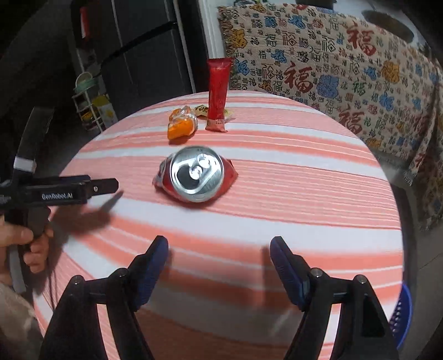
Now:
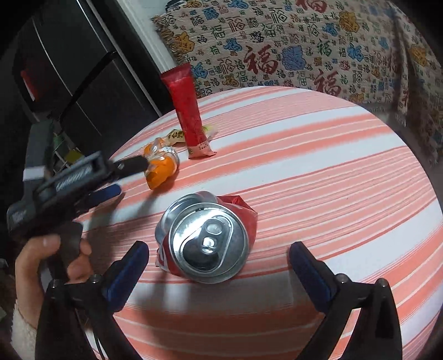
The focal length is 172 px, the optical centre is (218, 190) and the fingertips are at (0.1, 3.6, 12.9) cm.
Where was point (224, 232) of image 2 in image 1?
[209, 168]
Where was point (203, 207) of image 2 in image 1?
[202, 150]
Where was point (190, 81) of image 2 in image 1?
[227, 72]
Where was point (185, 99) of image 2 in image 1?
[218, 84]
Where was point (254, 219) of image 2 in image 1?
[233, 175]
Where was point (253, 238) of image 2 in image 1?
[227, 186]
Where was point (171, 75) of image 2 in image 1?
[215, 63]
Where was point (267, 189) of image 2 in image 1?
[252, 164]
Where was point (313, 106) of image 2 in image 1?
[320, 126]
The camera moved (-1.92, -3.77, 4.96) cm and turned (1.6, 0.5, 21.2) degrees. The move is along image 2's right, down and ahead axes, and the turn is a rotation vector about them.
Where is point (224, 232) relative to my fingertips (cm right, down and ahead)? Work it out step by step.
Same point in image 1: (209, 168)
Lens distortion: small
With the camera's turn undone = (209, 168) rotated by (-1.6, -0.5, -21.2) degrees = (201, 178)
Shift in y = 178 - 232 = -54 px
Pixels from centre = 178 - 190 = -12 px
Depth = (focal length * move down - pixels from centre * move ahead) / shift = (172 * (-3.77) - (-12) * 4.96) / (-54) = (-648.44 - (-59.52)) / (-54) = -588.92 / (-54) = 10.9 cm
Right of the camera = (x - centre x) * depth / focal length = (224 - 218) * 10.9 / 172 = 0.4 cm
Down from the camera = (y - centre y) * depth / focal length = (232 - 190) * 10.9 / 172 = 2.7 cm
From the fingertips = (right, down, depth) - fingertips = (0.4, 2.7, 10.9) - (0.1, 3.6, 12.9) = (0.3, -0.9, -2.0) cm
Between the fingers? maybe
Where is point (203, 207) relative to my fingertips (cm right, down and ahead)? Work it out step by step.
Same point in image 1: (202, 150)
Lens distortion: small
With the camera's turn undone = (202, 150) rotated by (-1.6, -0.5, -21.2) degrees = (188, 164)
Shift in y = 164 - 207 = -43 px
Pixels from centre = 164 - 190 = -26 px
Depth = (focal length * move down - pixels from centre * move ahead) / shift = (172 * (-3.77) - (-26) * 4.96) / (-43) = (-648.44 - (-128.96)) / (-43) = -519.48 / (-43) = 12.1 cm
Right of the camera = (x - centre x) * depth / focal length = (203 - 218) * 12.1 / 172 = -1.1 cm
Down from the camera = (y - centre y) * depth / focal length = (207 - 190) * 12.1 / 172 = 1.2 cm
From the fingertips = (right, down, depth) - fingertips = (-1.1, 1.2, 12.1) - (0.1, 3.6, 12.9) = (-1.2, -2.4, -0.8) cm
Between the fingers? no
